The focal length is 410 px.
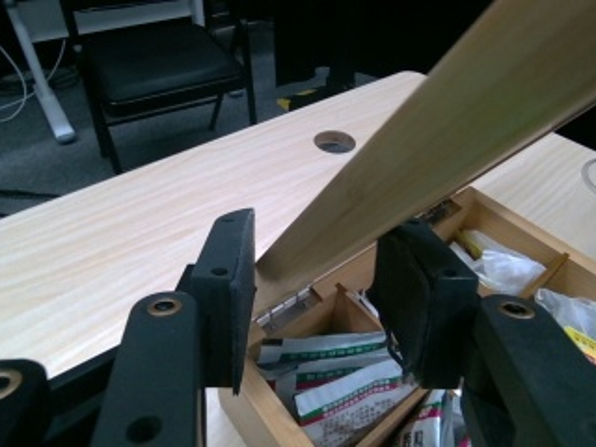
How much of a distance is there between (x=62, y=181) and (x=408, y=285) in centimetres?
151.3

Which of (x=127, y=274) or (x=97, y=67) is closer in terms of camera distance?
(x=127, y=274)

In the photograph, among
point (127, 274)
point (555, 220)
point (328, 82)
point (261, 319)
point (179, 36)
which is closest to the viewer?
point (261, 319)

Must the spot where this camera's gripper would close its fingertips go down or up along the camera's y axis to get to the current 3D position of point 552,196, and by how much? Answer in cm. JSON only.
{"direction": "up", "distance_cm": 3.6}

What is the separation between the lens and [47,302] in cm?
29.9

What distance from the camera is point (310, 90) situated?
175.0 centimetres

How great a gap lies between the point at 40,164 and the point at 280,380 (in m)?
1.532

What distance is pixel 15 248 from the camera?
335 millimetres

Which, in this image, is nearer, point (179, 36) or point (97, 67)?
point (97, 67)

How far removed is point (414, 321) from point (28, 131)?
6.080 ft

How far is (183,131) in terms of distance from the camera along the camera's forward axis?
1606 mm

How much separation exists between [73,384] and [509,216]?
296mm

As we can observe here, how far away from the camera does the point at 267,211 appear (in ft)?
1.275

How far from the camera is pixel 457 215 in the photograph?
0.975 feet

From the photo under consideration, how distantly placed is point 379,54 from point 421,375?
154.3cm

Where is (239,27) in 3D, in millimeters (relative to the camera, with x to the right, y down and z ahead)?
(-162, -541, 1104)

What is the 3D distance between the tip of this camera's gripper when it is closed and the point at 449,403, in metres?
0.124

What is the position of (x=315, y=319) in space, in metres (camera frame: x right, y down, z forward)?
(0.010, 0.055, 0.233)

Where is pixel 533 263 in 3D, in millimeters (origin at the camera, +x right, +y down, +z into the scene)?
(149, 25, 260)

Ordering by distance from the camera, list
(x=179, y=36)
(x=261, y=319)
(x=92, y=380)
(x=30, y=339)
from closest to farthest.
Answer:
(x=92, y=380)
(x=261, y=319)
(x=30, y=339)
(x=179, y=36)

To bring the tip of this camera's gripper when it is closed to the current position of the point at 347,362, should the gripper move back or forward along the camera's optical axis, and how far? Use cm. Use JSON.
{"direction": "forward", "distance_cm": 8.4}

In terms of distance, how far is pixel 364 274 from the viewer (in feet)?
0.820

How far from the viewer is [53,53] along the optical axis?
175.1cm

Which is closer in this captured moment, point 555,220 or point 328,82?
point 555,220

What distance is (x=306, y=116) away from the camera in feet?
1.718

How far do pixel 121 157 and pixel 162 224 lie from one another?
1232 millimetres

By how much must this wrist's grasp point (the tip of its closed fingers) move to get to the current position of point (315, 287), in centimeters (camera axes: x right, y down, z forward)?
(0.5, 3.0, 12.0)
